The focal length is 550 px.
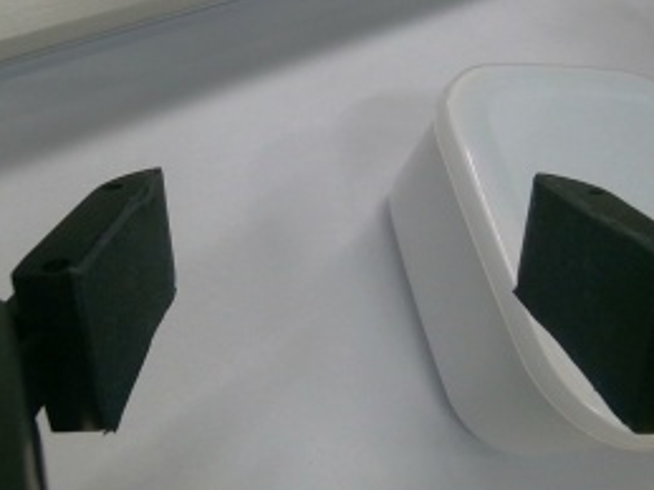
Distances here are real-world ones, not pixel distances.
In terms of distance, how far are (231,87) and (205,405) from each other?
5.19 inches

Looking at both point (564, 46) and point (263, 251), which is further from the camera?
point (564, 46)

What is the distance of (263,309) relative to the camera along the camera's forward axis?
0.187 metres

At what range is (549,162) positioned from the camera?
173 millimetres

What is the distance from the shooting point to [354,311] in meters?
0.198

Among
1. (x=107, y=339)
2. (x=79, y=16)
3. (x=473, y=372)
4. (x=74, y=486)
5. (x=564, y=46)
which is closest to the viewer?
(x=107, y=339)

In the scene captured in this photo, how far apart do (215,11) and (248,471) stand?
19.6 cm

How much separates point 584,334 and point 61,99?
19.3cm

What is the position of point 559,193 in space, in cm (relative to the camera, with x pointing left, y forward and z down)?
(-4.0, 9.5, -0.9)

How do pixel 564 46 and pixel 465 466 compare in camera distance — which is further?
pixel 564 46

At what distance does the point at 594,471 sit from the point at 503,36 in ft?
0.732

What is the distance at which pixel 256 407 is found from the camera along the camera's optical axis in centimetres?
17.1

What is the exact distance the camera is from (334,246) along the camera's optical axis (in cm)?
20.8

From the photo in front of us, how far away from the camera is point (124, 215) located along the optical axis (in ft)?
0.273

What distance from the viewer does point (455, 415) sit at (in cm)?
19.1

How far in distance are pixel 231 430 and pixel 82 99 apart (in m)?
0.134

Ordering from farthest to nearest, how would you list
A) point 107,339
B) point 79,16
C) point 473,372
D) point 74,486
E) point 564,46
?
point 564,46 → point 79,16 → point 473,372 → point 74,486 → point 107,339

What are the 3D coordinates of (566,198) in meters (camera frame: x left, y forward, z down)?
(-0.040, 0.093, -0.008)

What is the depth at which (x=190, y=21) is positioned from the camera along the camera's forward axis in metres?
0.239

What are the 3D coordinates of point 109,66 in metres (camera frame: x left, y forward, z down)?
(0.088, 0.215, -0.072)

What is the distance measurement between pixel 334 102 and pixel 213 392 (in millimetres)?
138

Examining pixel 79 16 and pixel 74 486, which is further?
pixel 79 16

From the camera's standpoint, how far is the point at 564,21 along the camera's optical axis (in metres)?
0.329
